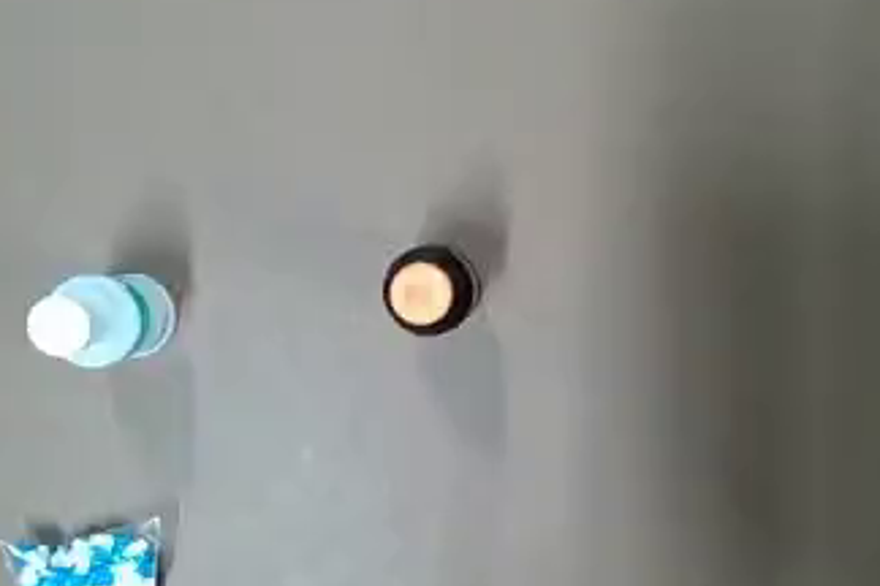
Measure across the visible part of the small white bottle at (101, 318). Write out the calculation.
Actual size ~ 4.7 cm
Endpoints: (101, 275), (101, 367)
Size in the image = 367 - 275 = 92 px
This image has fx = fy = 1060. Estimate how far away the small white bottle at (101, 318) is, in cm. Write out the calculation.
Distance from the camera = focal length * actual size / size in the image = 1060 * 4.7 / 92 = 54.2 cm
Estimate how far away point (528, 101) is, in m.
0.583
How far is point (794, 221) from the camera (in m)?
0.593
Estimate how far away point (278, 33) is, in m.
0.575
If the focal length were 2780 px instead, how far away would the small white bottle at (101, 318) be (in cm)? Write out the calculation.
Distance from the camera = focal length * actual size / size in the image = 2780 * 4.7 / 92 = 142.0 cm
